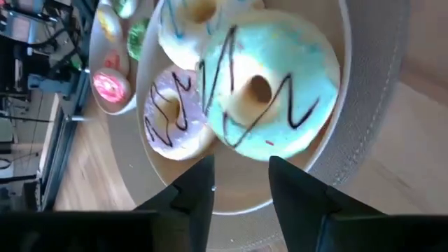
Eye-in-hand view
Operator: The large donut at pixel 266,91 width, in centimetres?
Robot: 8.2 cm
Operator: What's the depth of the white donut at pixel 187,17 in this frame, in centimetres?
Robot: 16.5 cm
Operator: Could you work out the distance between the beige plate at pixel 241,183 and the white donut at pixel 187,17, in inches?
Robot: 5.3 in
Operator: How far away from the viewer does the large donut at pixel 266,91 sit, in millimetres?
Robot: 128 mm
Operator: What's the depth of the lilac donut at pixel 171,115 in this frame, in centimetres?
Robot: 19.5 cm
